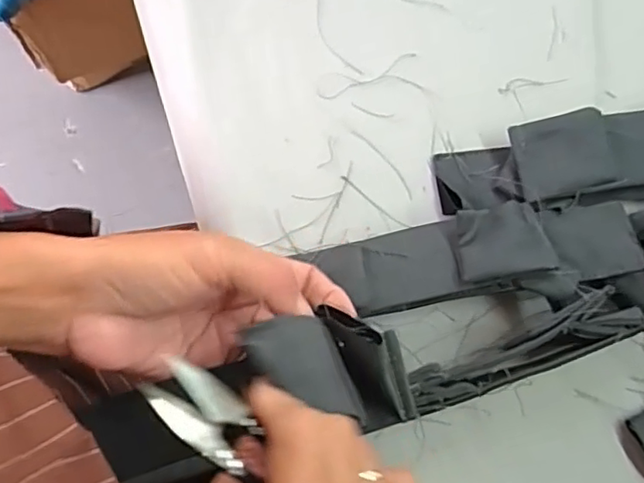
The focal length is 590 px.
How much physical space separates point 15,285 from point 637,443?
12.67 inches

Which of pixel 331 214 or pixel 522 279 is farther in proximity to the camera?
pixel 331 214

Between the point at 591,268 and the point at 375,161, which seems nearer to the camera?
the point at 591,268

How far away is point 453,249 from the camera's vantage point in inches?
12.73

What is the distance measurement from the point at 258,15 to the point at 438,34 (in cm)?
11.8

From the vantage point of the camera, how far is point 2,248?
9.71 inches

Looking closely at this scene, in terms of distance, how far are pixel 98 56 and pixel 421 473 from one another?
0.936 m

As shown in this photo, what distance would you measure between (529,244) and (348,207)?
0.104 metres

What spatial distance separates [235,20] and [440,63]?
136 millimetres

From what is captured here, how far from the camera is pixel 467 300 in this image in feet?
1.123

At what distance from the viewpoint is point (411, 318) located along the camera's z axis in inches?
13.38

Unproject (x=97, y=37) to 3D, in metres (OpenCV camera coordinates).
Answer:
(-0.365, -0.332, 0.965)

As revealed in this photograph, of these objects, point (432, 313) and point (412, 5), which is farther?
point (412, 5)

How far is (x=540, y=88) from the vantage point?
1.229 feet

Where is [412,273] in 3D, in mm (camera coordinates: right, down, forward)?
(49, 17, 323)

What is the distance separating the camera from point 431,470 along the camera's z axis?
321 millimetres

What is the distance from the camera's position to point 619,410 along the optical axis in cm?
33.0

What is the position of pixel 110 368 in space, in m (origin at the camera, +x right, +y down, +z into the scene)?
(-0.091, 0.055, 0.255)

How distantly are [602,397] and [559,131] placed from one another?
15.3cm

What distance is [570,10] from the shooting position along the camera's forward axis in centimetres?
39.2

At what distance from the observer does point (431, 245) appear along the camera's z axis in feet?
1.080
